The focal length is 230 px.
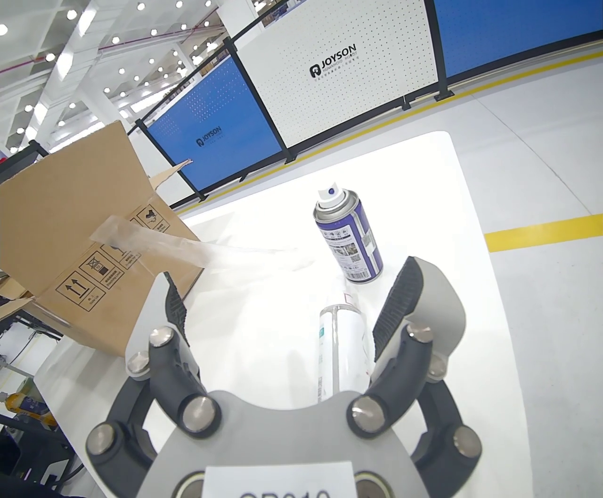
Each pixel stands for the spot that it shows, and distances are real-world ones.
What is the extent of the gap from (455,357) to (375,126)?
7.753 feet

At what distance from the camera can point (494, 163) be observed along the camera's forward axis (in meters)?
1.109

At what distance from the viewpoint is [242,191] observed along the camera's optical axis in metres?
2.641

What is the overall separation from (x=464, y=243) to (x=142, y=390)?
0.864 feet

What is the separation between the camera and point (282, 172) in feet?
7.978

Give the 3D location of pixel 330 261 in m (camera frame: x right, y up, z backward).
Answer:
(0.044, -0.018, -0.295)

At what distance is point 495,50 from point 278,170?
210.0cm

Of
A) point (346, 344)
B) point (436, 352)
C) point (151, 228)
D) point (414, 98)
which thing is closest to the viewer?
point (436, 352)

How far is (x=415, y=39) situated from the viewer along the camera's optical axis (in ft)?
5.316

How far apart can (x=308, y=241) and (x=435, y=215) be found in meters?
0.169

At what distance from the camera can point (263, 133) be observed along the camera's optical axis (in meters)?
2.389

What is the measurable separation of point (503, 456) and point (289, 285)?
0.234 meters

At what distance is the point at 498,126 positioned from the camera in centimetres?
127.8

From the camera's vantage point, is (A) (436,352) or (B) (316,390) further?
(B) (316,390)

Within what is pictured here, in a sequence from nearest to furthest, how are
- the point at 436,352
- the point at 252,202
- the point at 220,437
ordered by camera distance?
the point at 220,437 → the point at 436,352 → the point at 252,202

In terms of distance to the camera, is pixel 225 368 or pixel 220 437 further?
pixel 225 368

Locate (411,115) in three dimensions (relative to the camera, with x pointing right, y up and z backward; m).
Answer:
(0.995, 1.152, -1.905)

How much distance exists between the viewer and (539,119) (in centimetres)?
114.6

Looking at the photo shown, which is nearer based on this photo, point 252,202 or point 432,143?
point 432,143

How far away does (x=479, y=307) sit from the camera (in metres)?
0.176

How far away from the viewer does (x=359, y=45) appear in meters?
1.724

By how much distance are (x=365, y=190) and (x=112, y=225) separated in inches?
14.40

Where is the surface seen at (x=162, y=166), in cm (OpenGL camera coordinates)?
(-172.3, 105.6, -289.9)
